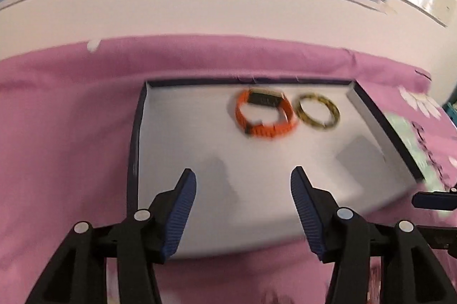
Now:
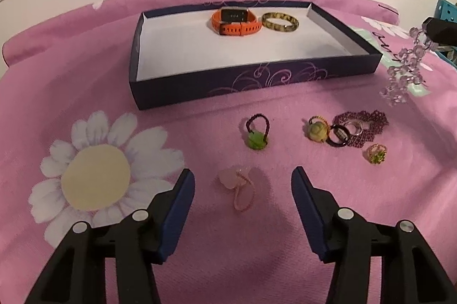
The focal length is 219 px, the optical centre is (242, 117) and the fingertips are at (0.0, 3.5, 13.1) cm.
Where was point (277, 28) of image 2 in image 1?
[314, 125]
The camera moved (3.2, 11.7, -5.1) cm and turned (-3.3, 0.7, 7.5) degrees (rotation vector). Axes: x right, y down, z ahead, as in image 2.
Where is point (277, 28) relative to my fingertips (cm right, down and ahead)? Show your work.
Same point in image 1: (314, 125)
Lens distortion: too large to triangulate
Depth by eye ≈ 30.5 cm
Right of the camera ≈ 5.1 cm
Down from the camera ≈ -13.2 cm
From the fingertips = (right, down, depth) - fingertips = (5.1, -13.2, 30.5) - (0.0, 3.5, 13.1) = (5.1, -16.7, 17.4) cm
Would the fingertips close on that exact spot? no
